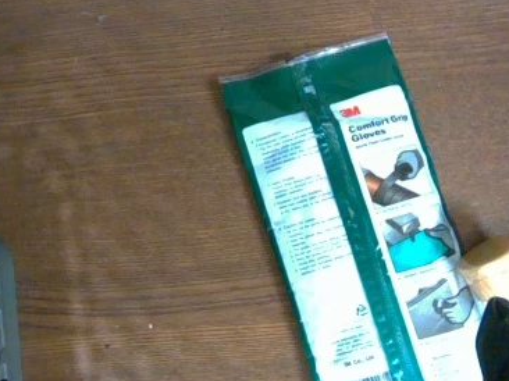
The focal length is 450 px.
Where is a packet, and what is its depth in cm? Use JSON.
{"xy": [338, 161], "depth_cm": 33.9}
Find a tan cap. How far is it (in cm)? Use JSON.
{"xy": [501, 266], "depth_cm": 29.4}
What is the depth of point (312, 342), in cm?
32.4
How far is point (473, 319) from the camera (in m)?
0.317
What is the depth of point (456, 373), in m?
0.313
